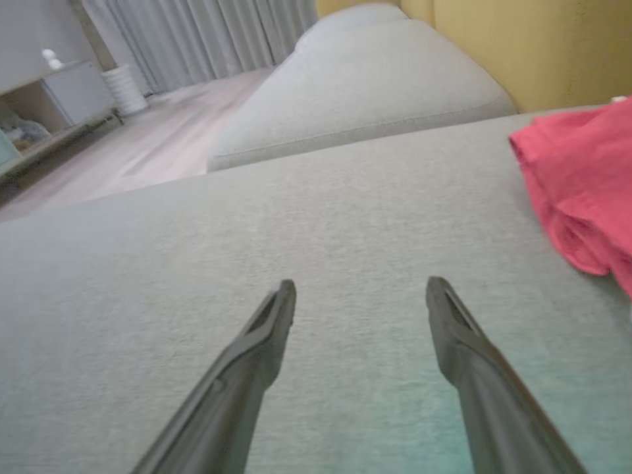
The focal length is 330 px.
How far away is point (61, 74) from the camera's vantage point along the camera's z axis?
2379mm

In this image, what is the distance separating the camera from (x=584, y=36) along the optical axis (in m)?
0.380

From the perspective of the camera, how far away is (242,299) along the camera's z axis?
198 mm

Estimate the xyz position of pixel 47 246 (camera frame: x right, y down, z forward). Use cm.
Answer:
(-26.2, 1.0, 34.4)

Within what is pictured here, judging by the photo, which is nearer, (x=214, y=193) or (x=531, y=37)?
(x=214, y=193)

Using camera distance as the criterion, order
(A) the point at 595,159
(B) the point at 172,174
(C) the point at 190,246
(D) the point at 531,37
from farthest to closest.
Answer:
1. (B) the point at 172,174
2. (D) the point at 531,37
3. (C) the point at 190,246
4. (A) the point at 595,159

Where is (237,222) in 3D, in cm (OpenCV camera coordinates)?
(-6.1, -1.1, 27.1)

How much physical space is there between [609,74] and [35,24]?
138.74 inches

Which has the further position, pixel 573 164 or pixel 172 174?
pixel 172 174

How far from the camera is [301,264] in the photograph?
0.685ft

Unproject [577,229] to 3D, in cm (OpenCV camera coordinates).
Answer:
(13.5, -0.5, 15.2)

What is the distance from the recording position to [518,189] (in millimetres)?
215

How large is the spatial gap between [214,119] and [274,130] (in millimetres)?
1850

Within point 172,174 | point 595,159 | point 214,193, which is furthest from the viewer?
point 172,174

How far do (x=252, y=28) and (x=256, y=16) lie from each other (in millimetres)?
111

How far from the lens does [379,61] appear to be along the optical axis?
0.701m

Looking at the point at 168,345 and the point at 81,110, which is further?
the point at 81,110

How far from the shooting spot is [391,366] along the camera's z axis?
0.141 meters

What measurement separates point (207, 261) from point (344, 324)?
12.0 centimetres

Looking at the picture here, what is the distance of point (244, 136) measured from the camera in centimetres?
59.7

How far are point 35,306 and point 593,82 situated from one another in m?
0.652

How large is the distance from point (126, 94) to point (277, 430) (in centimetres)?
352.2

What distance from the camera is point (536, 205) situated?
0.600ft
